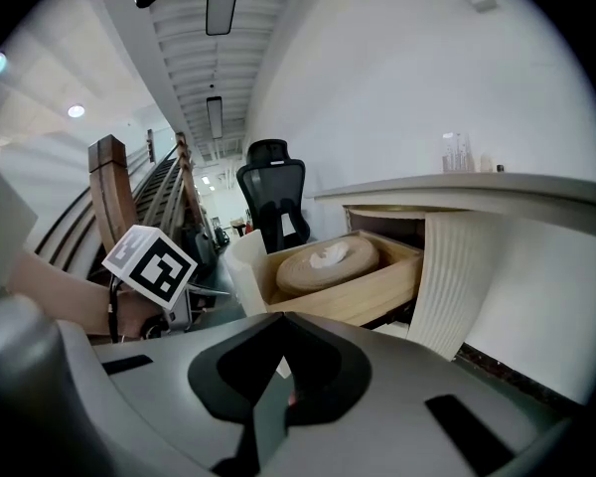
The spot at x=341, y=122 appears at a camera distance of 720 millimetres.
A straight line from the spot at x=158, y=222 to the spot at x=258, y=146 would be 968 millimetres long.
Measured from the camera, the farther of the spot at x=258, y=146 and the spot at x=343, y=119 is the spot at x=258, y=146.
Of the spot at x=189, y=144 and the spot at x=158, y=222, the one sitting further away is the spot at x=189, y=144.
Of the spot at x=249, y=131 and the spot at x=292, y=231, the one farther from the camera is the spot at x=249, y=131.
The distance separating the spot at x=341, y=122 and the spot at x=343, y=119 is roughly 22 millimetres.
